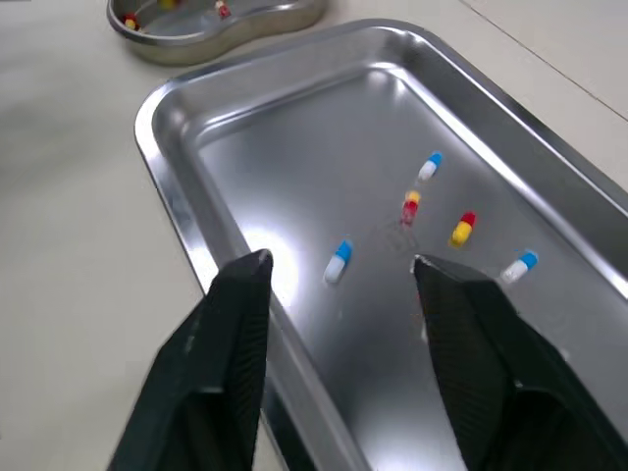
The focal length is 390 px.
distance point (562, 145) and point (164, 56)
(a) 7.2cm (b) 14.0cm (c) 27.2cm
-> (c)
Which is farther away in this picture, point (552, 109) or point (441, 23)?
(a) point (552, 109) (b) point (441, 23)
-> (b)
For my depth test, please say which of point (562, 145) and point (521, 26) is the farther object.
(a) point (562, 145) (b) point (521, 26)
-> (b)
Nearer to camera: point (364, 85), or point (486, 16)?
(a) point (486, 16) (b) point (364, 85)
-> (b)
Checking: how far is point (164, 56) from my camera right now?
(a) 27.6cm (b) 12.6cm
-> (a)
